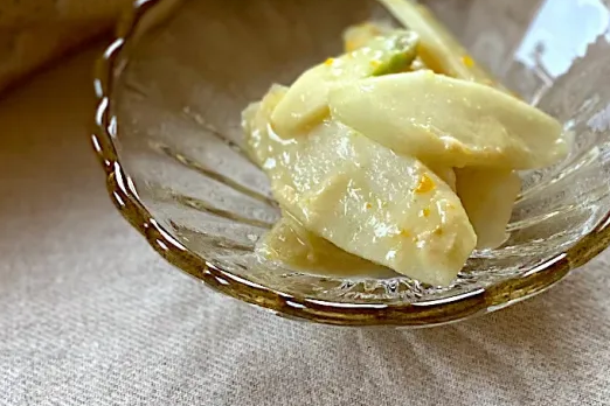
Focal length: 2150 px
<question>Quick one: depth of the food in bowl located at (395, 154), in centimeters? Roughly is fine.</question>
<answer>38 cm</answer>
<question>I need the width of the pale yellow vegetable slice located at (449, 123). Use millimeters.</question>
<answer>16 mm</answer>
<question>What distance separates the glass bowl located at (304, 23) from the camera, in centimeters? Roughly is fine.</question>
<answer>44 cm</answer>
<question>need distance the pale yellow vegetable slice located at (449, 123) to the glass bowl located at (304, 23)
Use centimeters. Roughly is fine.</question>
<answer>7 cm</answer>
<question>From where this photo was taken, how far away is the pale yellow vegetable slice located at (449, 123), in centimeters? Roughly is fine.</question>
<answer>38 cm</answer>
